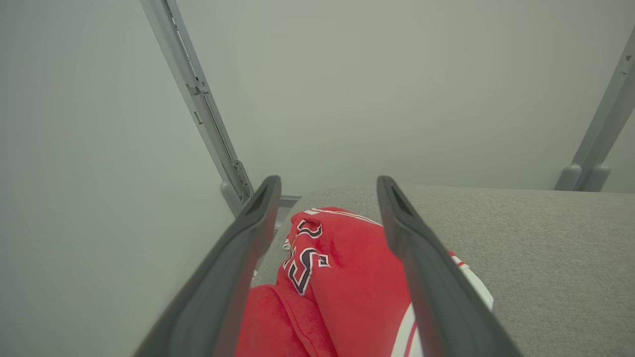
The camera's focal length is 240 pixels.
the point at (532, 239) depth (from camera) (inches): 11.7
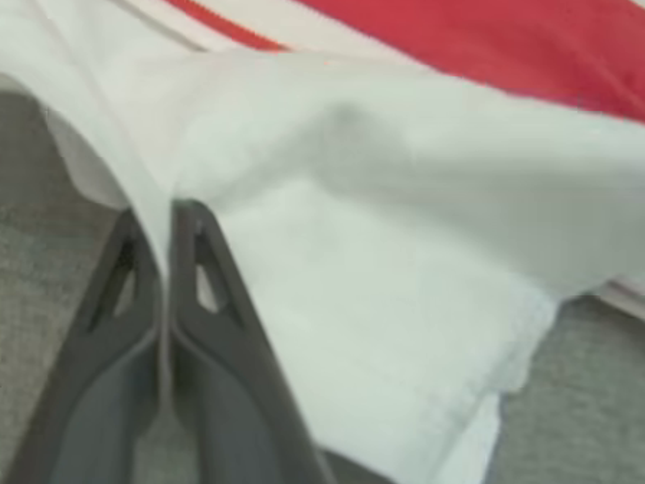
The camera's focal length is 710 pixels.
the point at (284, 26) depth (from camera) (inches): 5.2
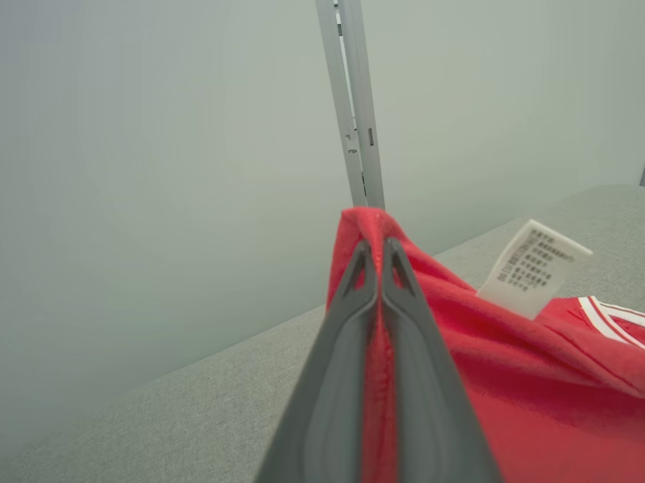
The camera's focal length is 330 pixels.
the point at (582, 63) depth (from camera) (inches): 27.5
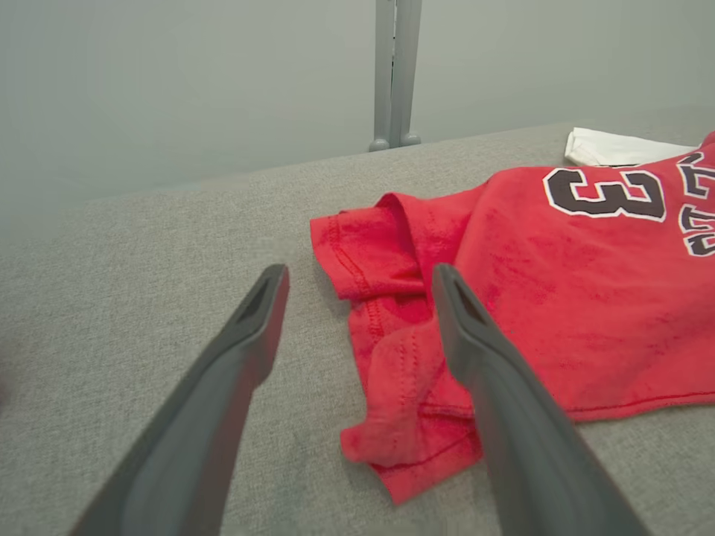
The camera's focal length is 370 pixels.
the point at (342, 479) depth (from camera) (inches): 5.9
